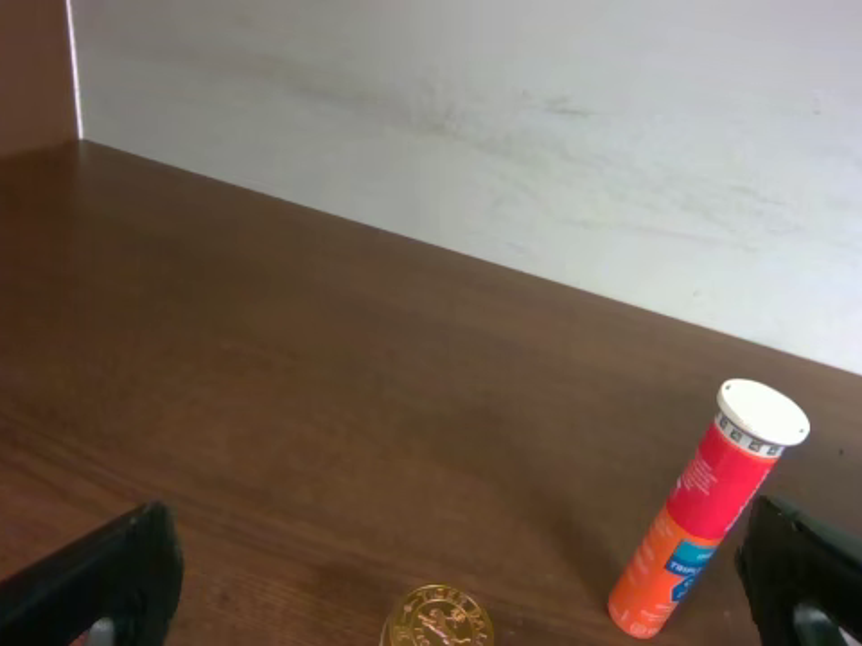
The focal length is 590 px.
Query: Which direction, right or left from the camera's perspective, does the white cap at (762, 411) travel if someone pushes it directly toward the gold lid?
a. right
b. left
Result: b.
Query: Which side of centre would the white cap at (762, 411) appear on in a copy of this photo wrongly mirrored left-to-right once, right or left?
a. right
b. left
Result: b.
Query: After rotating the image 180 degrees, would the gold lid be shown higher than the white cap at (762, 411)?
a. no
b. yes
Result: b.
